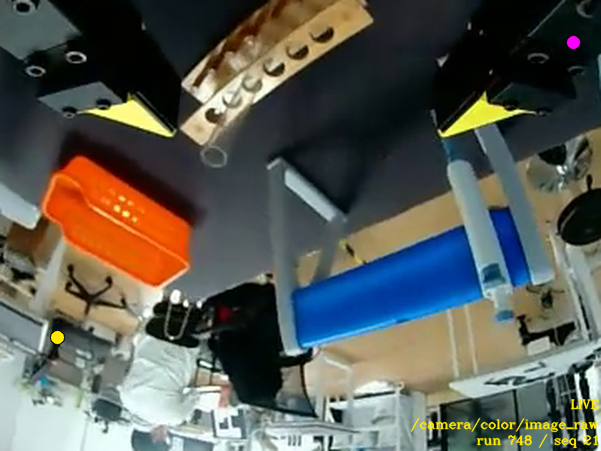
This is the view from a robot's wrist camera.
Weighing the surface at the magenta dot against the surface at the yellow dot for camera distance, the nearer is the surface at the magenta dot.
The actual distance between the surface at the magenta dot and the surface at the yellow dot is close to 283.3 cm.
